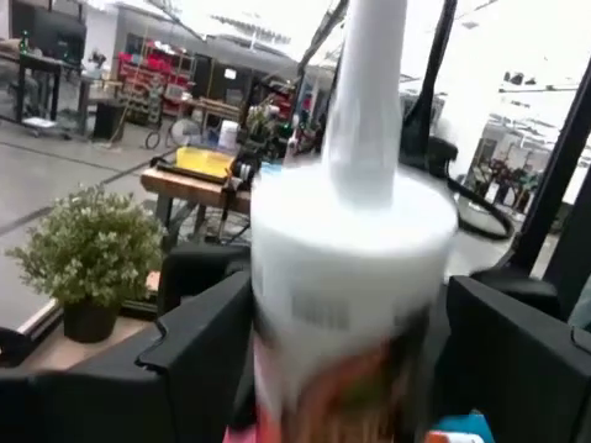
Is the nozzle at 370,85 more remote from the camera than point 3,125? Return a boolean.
false

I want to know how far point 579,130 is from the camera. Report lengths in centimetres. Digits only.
61.2

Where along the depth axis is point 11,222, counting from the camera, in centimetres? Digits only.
272.5

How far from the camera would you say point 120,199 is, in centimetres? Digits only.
57.4

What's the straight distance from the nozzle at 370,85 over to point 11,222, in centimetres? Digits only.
324.6

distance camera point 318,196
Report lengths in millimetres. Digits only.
79

